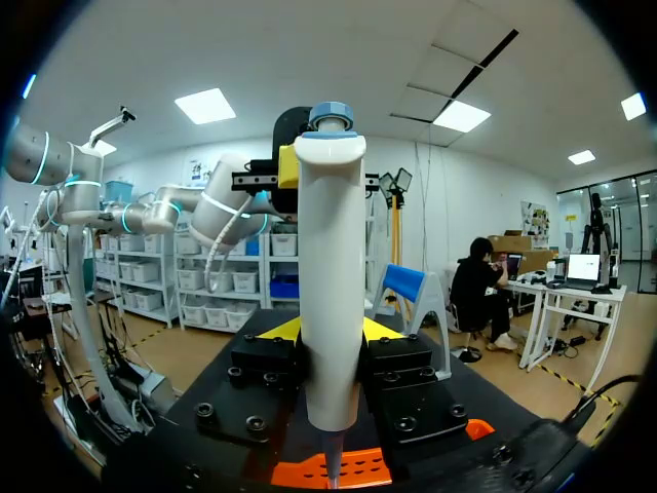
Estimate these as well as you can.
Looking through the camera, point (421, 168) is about 2.86 m away.
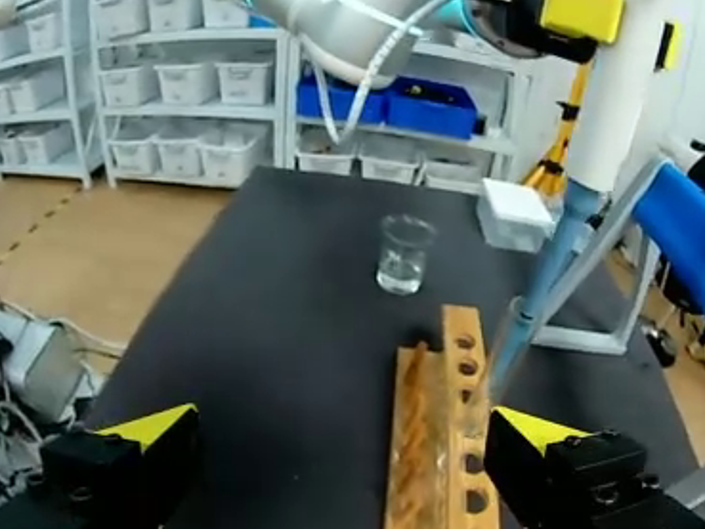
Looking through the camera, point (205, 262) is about 0.54 m away.
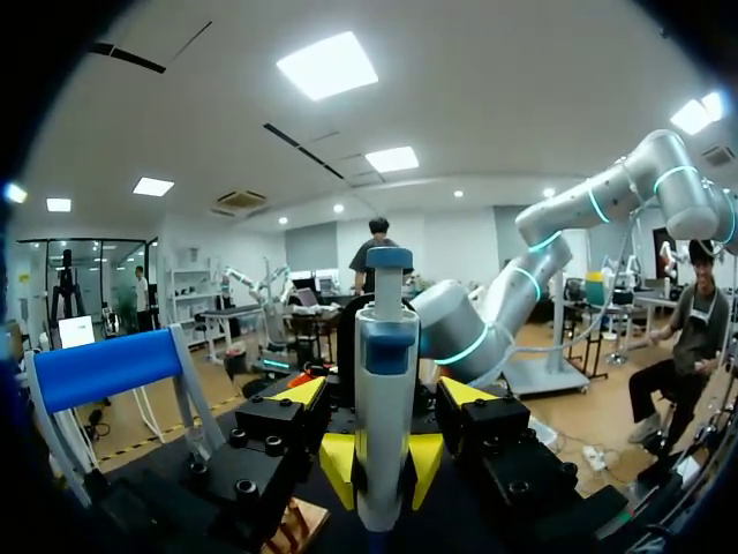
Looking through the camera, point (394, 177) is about 3.59 m away.
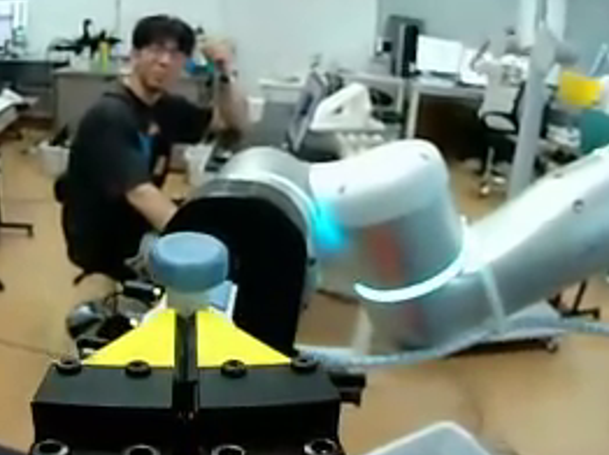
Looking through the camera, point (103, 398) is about 0.08 m away.
